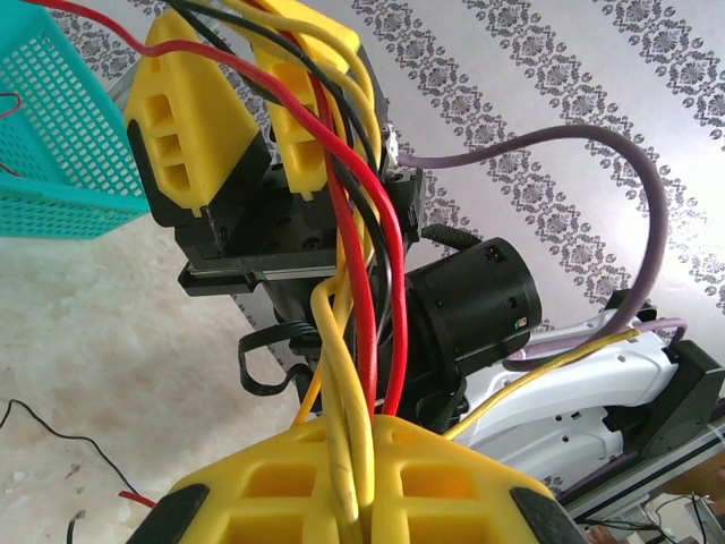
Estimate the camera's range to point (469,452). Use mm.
74

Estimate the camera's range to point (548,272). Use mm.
689

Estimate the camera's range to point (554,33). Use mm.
664

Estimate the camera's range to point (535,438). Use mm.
378

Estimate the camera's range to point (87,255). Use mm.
502

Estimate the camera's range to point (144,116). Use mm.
150

